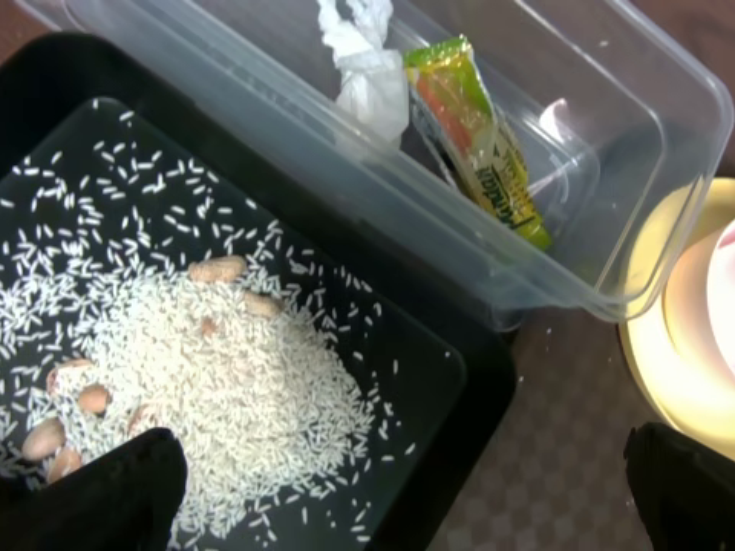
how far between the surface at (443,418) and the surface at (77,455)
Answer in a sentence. It's about 0.176 m.
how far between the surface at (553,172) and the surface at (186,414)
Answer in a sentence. It's about 0.250 m.
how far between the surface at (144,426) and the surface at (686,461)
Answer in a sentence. It's about 0.229 m.
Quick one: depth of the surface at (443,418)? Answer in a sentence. That's 0.269 m.
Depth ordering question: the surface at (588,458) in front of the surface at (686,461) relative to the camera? no
